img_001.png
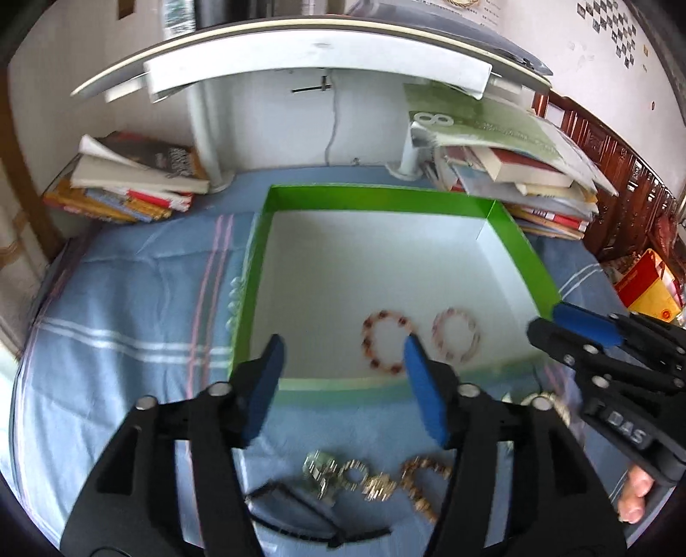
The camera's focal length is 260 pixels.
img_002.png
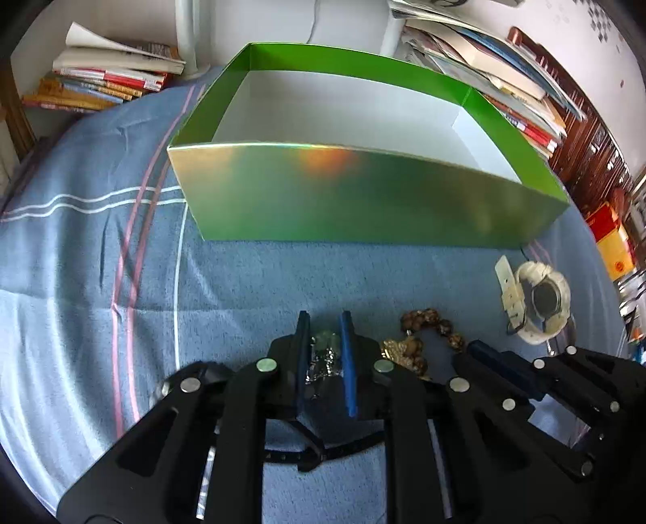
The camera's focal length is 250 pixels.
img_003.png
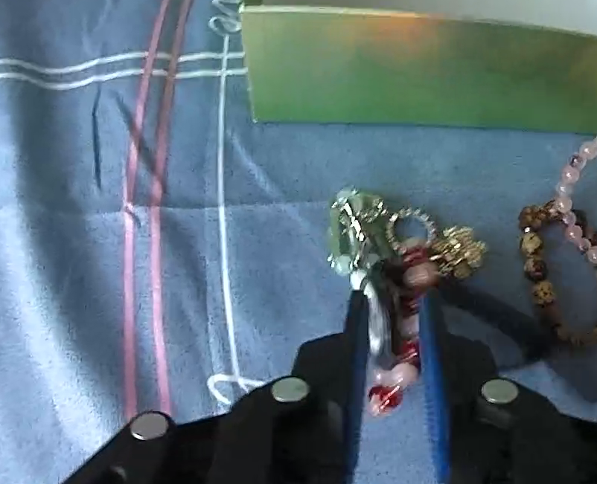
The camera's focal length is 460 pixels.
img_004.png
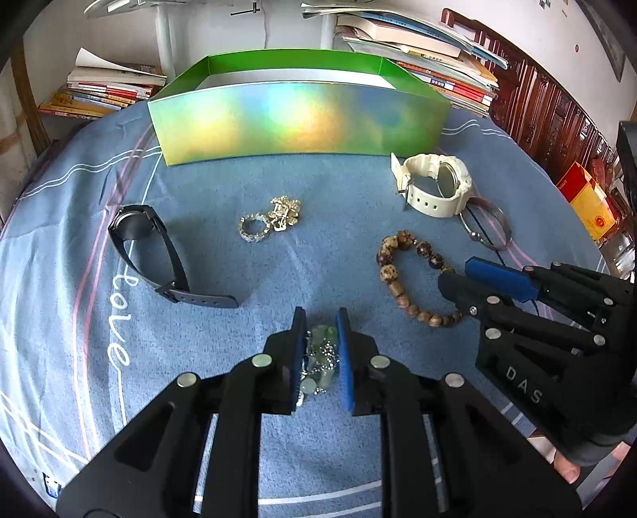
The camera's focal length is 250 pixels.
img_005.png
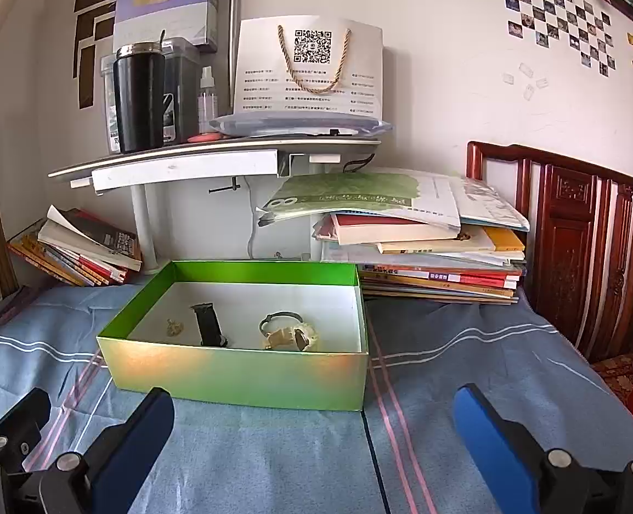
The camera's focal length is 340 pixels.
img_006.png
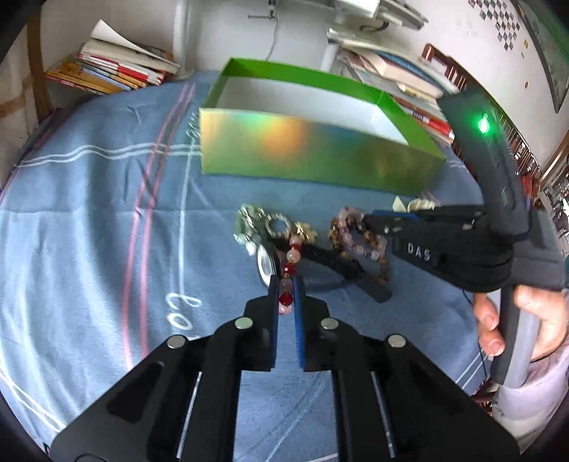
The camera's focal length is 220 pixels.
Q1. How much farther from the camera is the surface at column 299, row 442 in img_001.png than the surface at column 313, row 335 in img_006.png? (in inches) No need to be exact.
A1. 4 inches

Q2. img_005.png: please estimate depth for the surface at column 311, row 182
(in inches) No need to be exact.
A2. 21 inches

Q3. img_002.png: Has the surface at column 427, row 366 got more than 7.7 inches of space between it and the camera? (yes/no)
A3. no

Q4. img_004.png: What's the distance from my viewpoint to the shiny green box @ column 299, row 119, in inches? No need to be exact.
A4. 7 inches

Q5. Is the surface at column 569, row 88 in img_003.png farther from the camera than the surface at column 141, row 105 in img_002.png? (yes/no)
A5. no

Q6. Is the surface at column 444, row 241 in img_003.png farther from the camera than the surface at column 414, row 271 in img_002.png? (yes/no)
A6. yes

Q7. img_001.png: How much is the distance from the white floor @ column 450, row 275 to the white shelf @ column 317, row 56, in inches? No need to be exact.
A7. 10 inches

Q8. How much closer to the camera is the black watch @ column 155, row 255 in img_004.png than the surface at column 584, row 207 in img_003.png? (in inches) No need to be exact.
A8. 2 inches

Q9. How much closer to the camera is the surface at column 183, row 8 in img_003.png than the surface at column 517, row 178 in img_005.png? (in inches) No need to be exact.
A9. 16 inches

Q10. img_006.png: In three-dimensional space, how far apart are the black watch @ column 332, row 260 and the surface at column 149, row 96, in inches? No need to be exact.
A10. 15 inches

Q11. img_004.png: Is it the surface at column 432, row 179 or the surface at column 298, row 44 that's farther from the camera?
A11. the surface at column 298, row 44

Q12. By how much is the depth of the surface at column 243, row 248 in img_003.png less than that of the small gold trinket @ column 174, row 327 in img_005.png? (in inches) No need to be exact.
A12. 9 inches

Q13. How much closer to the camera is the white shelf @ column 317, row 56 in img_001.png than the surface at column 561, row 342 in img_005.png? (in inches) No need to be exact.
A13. 10 inches

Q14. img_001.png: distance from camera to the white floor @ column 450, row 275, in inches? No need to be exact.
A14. 11 inches

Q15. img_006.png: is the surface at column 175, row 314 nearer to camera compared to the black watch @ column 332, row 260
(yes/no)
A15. yes

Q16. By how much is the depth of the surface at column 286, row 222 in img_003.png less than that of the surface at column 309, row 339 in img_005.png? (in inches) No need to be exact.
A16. 6 inches

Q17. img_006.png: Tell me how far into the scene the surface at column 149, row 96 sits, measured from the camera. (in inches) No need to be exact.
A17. 11 inches

